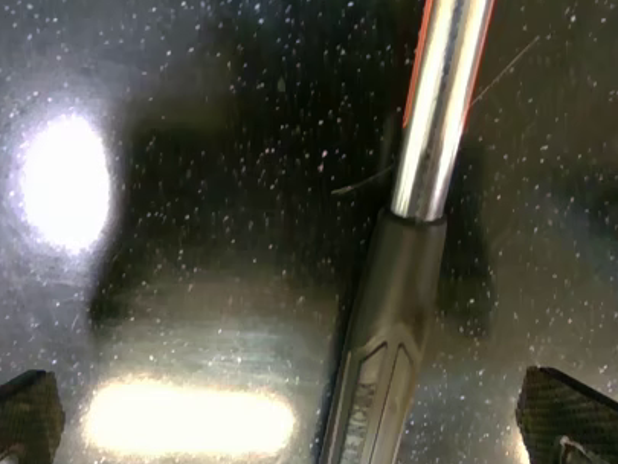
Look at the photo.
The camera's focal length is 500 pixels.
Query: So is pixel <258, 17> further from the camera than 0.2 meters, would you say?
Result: No.
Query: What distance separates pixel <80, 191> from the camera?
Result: Approximately 0.100 meters.
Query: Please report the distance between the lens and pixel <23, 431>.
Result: Around 0.081 meters.
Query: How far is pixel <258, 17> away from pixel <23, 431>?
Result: Approximately 0.082 meters.
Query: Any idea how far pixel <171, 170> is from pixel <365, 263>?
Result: The distance is about 0.044 meters.
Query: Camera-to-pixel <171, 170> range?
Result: Approximately 0.099 meters.
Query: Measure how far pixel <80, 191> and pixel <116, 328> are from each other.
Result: Just about 0.032 meters.
